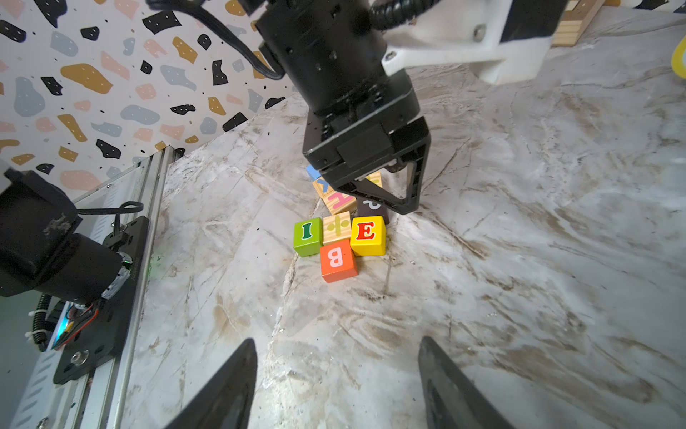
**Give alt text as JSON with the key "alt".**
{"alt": "A black robot gripper over colourful letter blocks on a marble-patterned tabletop"}

**quick q: pixel (321, 89) farther from cam than pixel (241, 139)? Answer in JSON.**
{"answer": false}

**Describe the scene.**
A robot arm with a black gripper reaches over a cluster of small colourful letter blocks on a marble-patterned surface. Behind it is a wall with a terrazzo-like pattern, and a metal rail with black equipment runs along the left side. Two dark, blurry gripper fingers show at the bottom edge.

**What's the distance from my viewpoint to the point located at (337, 227) in centimetres? Answer in JSON.**
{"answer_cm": 23.5}

**Which one is less deep in the scene, pixel (299, 216) or the marble tabletop located at (519, 259)? Answer in JSON.**
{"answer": "marble tabletop located at (519, 259)"}

**Which sits further from the lens, pixel (162, 86) or pixel (301, 388)? Answer in JSON.**
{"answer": "pixel (162, 86)"}

